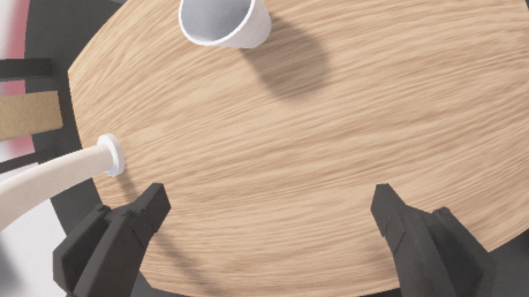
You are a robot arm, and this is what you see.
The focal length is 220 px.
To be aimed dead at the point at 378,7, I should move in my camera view up.
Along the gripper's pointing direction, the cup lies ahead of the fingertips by 20.3 centimetres.
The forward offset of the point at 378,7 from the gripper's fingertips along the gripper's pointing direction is 19.2 centimetres.
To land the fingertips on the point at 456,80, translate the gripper 22.8 centimetres right, 4.0 centimetres up and 15.2 centimetres forward.
